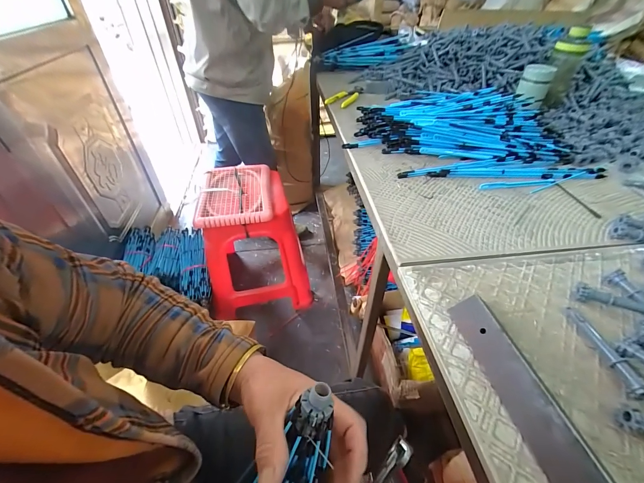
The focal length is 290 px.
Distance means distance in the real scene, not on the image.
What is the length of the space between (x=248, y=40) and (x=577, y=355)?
1.049m

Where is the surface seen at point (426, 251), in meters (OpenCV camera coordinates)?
(0.140, 0.014, 0.390)

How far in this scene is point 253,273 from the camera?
53.54 inches

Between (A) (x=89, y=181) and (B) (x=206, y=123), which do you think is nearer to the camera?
(A) (x=89, y=181)

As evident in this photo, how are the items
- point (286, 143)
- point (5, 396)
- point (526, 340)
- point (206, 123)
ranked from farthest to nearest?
point (206, 123) → point (286, 143) → point (526, 340) → point (5, 396)

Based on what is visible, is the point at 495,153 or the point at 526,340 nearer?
the point at 526,340

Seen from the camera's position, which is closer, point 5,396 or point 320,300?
point 5,396

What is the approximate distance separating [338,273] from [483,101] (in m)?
0.762

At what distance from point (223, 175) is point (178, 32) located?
50.90 inches

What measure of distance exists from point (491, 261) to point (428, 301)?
12.0cm

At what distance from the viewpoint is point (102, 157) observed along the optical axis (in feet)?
3.575

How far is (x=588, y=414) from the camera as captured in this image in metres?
0.253

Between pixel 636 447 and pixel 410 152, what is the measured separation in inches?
19.62

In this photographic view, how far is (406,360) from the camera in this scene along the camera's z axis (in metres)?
0.887

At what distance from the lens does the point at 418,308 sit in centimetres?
32.9

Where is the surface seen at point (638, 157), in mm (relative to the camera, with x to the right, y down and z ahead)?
(612, -162, 566)

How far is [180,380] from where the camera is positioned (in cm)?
29.5

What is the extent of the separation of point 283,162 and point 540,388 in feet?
4.648

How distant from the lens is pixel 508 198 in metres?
0.486

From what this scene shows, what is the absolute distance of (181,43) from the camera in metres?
1.763

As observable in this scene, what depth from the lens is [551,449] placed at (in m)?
0.225

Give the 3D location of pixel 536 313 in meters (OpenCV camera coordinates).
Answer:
(0.239, 0.081, 0.326)

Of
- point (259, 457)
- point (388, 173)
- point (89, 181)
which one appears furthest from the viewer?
point (89, 181)
